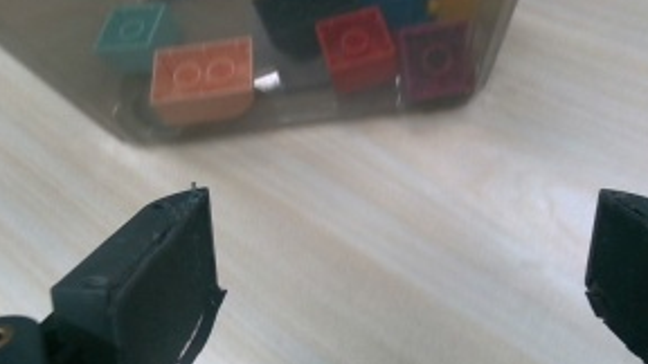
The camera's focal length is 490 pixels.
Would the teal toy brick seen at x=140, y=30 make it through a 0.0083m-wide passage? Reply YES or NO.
NO
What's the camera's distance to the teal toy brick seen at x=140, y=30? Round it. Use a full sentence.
Relative to the camera, the teal toy brick seen at x=140, y=30 sits at a depth of 17cm.
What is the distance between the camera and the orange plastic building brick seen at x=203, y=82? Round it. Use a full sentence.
The orange plastic building brick seen at x=203, y=82 lies at roughly 20cm from the camera.
